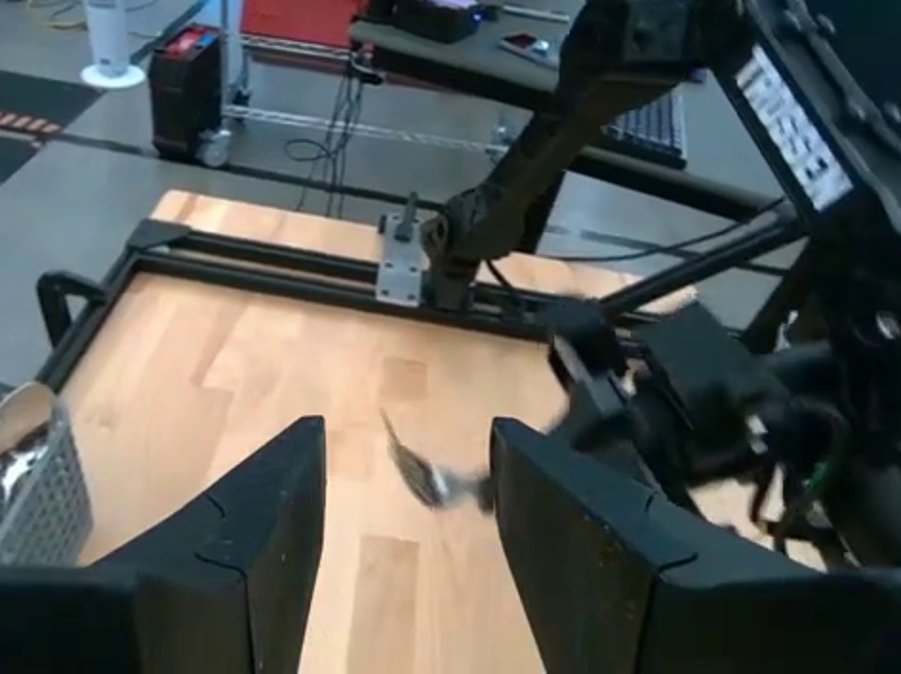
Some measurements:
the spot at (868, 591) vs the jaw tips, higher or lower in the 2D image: lower
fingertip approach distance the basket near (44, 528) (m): 0.237
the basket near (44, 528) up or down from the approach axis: down
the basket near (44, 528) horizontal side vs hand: left
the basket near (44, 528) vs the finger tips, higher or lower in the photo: lower
